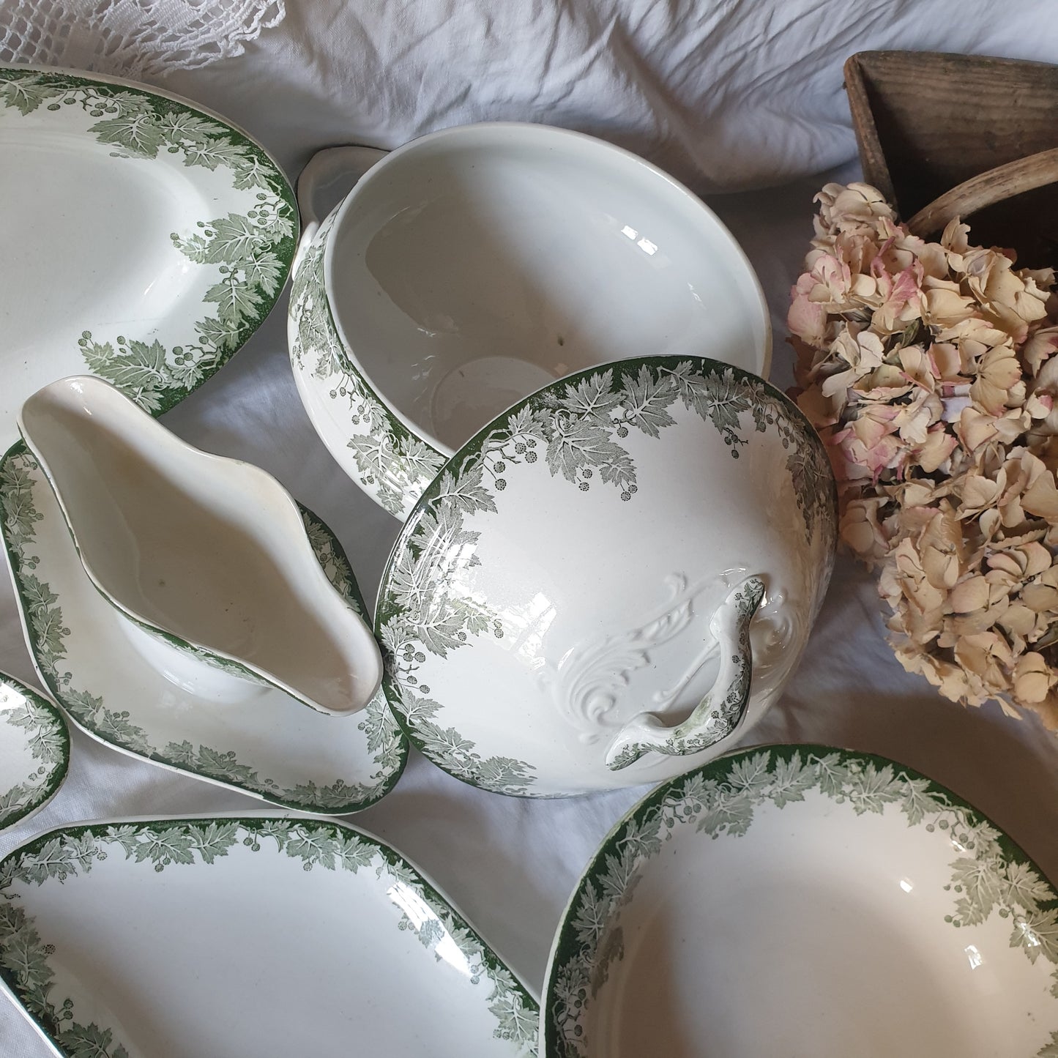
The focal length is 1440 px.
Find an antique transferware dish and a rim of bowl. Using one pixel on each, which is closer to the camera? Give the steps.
Antique transferware dish: at (506, 285), depth: about 78.0 cm
Rim of bowl: at (530, 131), depth: about 69.4 cm
Compare the depths: 69.4 < 78.0
Answer: rim of bowl
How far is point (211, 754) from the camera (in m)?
0.664
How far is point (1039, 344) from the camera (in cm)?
63.1
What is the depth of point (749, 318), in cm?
67.5
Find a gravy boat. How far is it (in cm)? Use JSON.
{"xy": [197, 547], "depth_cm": 69.4}
